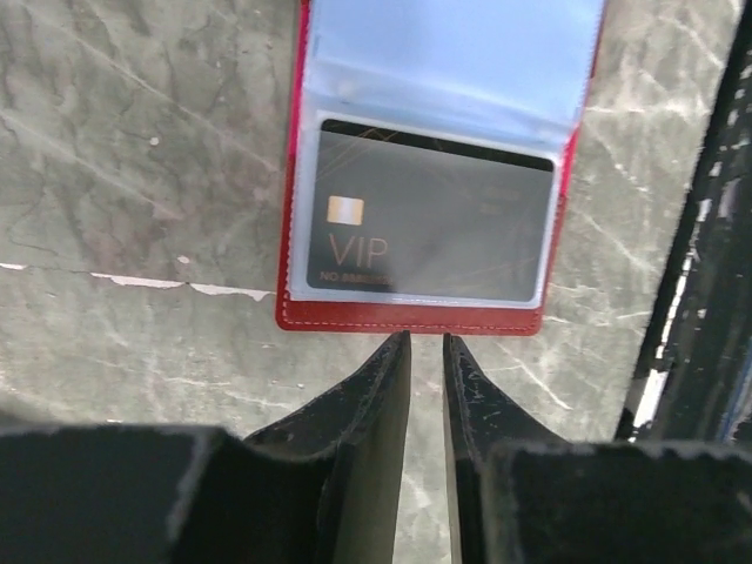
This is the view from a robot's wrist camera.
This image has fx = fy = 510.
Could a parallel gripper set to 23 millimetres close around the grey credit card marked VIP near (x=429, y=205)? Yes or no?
No
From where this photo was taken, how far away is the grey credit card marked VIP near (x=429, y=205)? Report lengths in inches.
6.9 inches
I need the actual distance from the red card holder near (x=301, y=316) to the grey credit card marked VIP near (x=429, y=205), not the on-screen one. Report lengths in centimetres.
5.8 centimetres
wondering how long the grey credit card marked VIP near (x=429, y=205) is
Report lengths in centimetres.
8.4 centimetres
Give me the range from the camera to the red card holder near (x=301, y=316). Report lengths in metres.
0.171 metres
